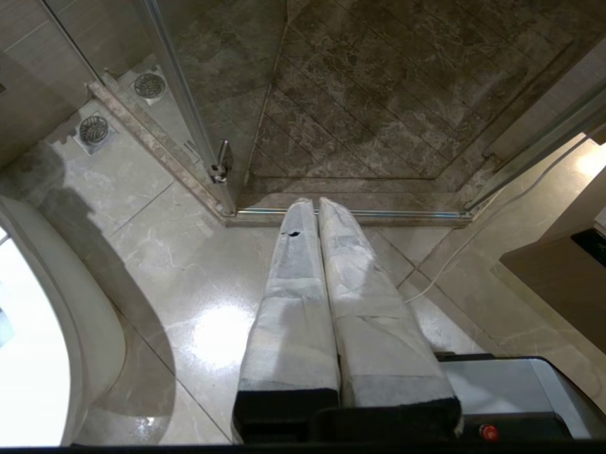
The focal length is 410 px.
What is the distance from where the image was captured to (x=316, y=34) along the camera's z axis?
48.25 inches

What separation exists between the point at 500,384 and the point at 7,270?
84.6cm

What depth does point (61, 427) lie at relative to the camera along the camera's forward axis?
54.3cm

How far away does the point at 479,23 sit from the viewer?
1.259 m

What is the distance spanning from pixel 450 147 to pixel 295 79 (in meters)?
0.468

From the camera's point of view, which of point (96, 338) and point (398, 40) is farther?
point (398, 40)

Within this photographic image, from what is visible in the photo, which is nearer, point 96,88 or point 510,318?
point 510,318

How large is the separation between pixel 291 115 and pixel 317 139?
0.101 metres

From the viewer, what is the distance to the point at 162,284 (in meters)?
1.017

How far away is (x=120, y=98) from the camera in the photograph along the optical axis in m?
1.140

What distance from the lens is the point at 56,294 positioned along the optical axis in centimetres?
63.1

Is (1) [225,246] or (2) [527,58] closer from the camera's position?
(1) [225,246]

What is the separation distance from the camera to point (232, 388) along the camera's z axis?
953 millimetres

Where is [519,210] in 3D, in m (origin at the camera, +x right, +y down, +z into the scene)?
(0.566, -0.044, 1.110)

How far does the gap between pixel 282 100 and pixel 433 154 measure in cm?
43.8

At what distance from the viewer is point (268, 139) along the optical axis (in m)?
1.119

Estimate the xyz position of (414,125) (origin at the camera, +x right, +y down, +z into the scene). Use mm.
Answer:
(303, -280, 1150)
